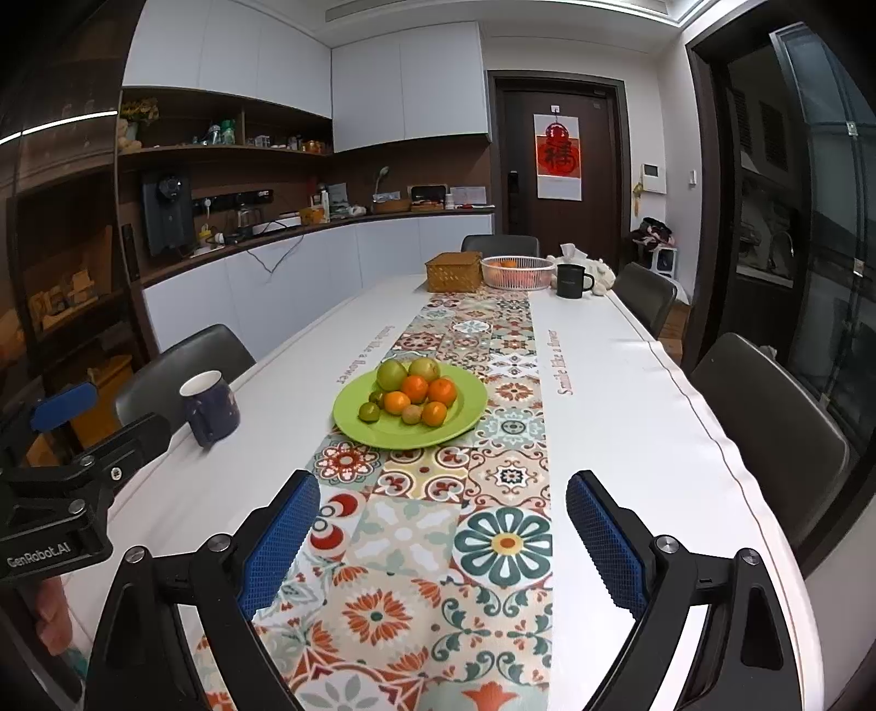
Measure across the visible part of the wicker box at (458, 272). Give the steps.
Actual span ≈ 16.4 cm
Endpoints: (427, 272), (480, 272)
Span in the image = 480 − 427 = 53 px
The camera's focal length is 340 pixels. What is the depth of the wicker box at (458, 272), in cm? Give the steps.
Distance = focal length × actual span / span in the image = 340 × 16.4 / 53 = 105.2 cm
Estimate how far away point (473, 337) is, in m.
0.700
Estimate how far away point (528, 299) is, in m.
0.927
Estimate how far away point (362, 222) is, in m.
1.980
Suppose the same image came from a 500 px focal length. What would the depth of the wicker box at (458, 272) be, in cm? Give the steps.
Distance = focal length × actual span / span in the image = 500 × 16.4 / 53 = 154.7 cm
